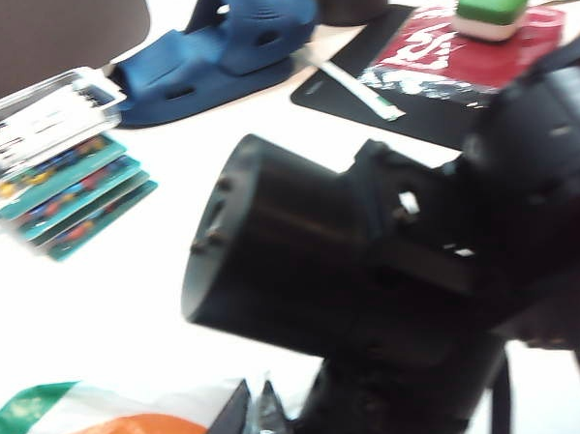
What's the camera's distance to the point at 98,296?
Around 37.8 centimetres.

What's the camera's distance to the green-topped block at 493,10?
Around 59.6 centimetres.

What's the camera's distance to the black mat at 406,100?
Around 55.4 centimetres.

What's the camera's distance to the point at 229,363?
Around 32.7 centimetres.

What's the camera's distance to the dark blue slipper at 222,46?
Around 54.4 centimetres.

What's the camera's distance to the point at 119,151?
Around 45.4 centimetres.

